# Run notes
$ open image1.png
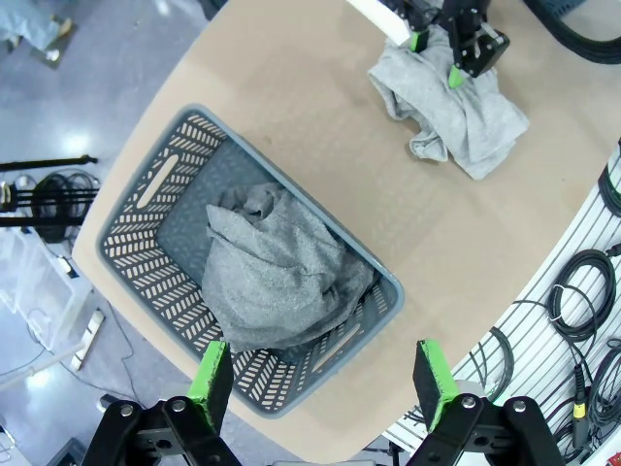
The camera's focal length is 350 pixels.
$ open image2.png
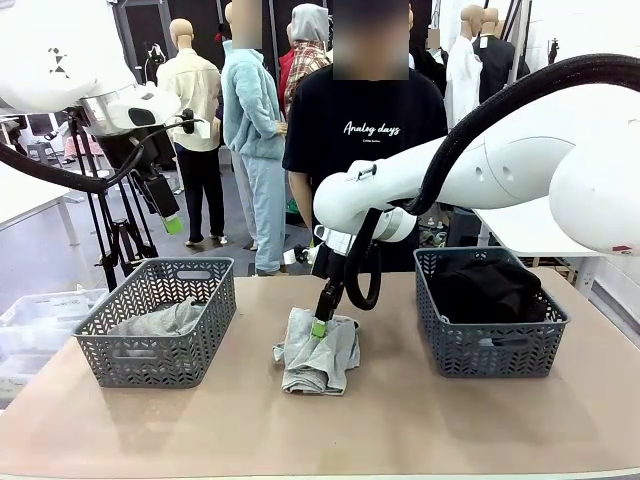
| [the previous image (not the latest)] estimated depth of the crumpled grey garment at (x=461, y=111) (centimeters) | 36.1 |
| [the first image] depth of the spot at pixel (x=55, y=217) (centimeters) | 125.1 |
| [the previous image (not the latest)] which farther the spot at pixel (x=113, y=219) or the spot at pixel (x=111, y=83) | spot at pixel (x=111, y=83) |
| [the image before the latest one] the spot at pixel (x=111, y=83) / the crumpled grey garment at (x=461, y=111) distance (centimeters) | 163.8 |
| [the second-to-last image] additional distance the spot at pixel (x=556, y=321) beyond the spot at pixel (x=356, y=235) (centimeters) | 8.0 |
